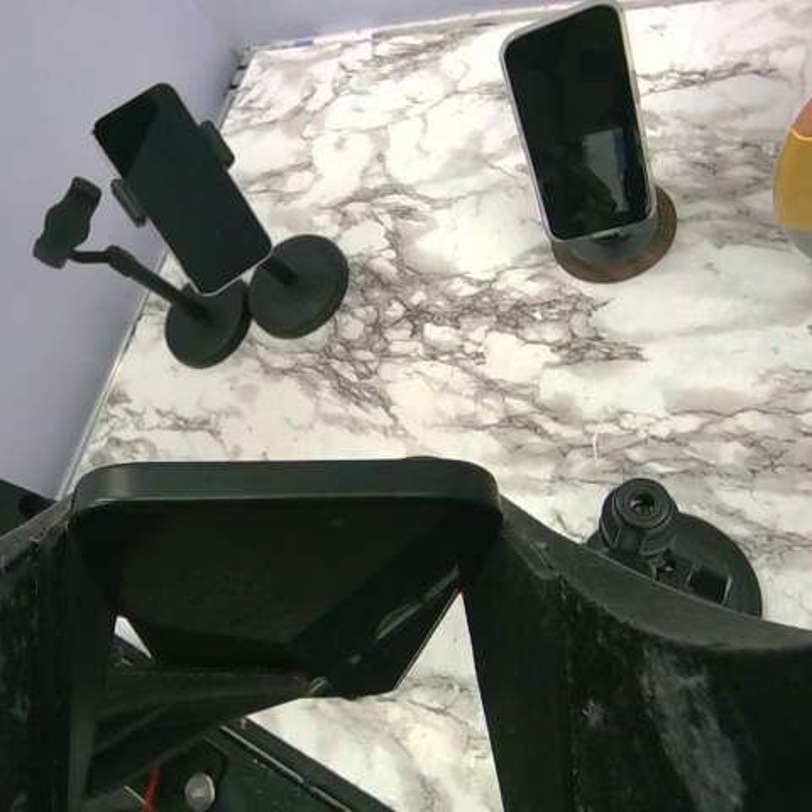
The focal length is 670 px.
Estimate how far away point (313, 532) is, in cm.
10.7
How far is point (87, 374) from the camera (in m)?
0.816
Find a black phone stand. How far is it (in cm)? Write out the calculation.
Position in the image: (207, 329)
Opposite edges: (48, 214), (241, 342)
Apparent size = sqrt((241 - 48)**2 + (342 - 214)**2) = 232 px
True size ~ 22.8 cm
Depth = focal length * true size / apparent size = 670 * 22.8 / 232 = 65.8 cm
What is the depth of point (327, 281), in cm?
65.0
